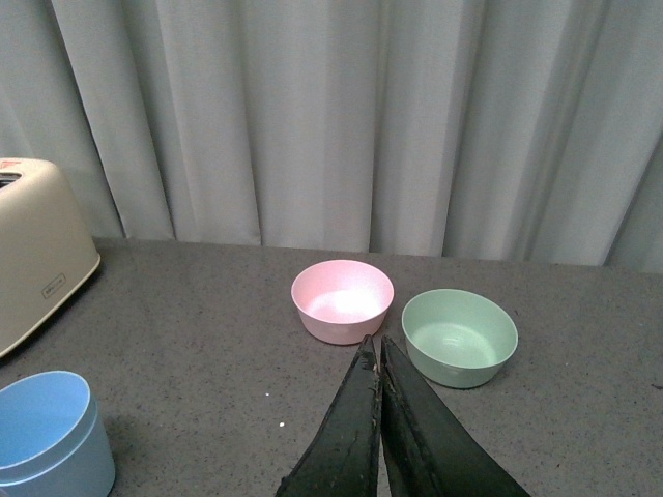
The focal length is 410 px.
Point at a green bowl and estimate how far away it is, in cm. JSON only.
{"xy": [461, 337], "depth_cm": 47.7}
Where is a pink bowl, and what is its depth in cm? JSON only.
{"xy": [342, 297], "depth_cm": 53.9}
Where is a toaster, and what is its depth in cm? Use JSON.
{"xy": [49, 254], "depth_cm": 48.8}
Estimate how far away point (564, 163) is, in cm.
59.1
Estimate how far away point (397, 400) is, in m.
0.077
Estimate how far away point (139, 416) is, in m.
0.393
